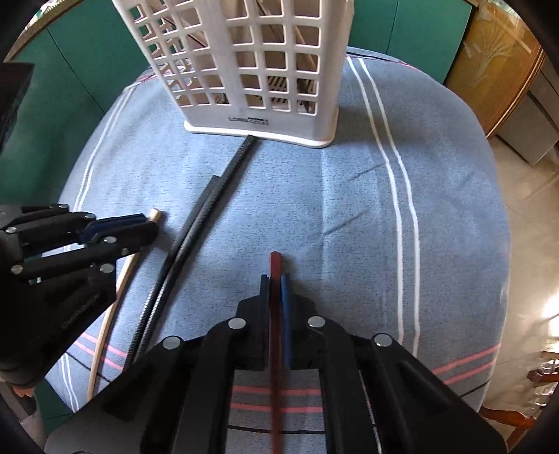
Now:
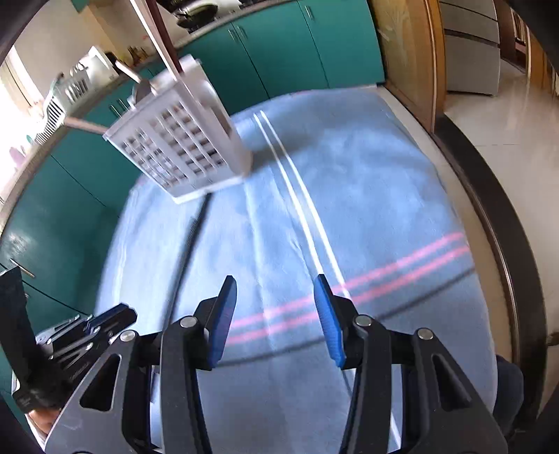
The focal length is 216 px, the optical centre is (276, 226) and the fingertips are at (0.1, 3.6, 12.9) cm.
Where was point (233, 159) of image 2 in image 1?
[327, 109]
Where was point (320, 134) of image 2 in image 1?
[439, 142]
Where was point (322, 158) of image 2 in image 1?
[438, 180]
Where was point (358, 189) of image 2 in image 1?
[464, 252]
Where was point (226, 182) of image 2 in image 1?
[293, 137]
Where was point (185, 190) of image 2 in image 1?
[213, 119]
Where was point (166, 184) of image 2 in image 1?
[182, 96]
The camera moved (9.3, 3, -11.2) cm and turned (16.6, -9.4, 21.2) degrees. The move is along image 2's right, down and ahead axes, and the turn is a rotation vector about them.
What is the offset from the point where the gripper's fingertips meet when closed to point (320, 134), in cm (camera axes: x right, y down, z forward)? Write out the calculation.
Match in image 1: (439, 142)
Lens distortion: too large to triangulate
Depth ~ 27.0 cm
Right of the camera ~ 5.9 cm
Down from the camera ~ -12.6 cm
From the fingertips = (right, down, depth) - fingertips = (5.9, -12.6, 27.0) - (0.1, 3.6, 12.9) = (5.8, -16.2, 14.1) cm
If I closed now, would that point be between the fingertips? no
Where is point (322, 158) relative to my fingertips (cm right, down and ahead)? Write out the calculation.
Match in image 1: (438, 180)
Lens distortion: too large to triangulate
Depth ~ 24.8 cm
Right of the camera ~ 5.6 cm
Down from the camera ~ -8.3 cm
From the fingertips = (right, down, depth) - fingertips = (5.6, -8.3, 24.8) - (0.1, 3.6, 12.9) = (5.5, -11.9, 11.9) cm
If I closed now, would that point be between the fingertips? no
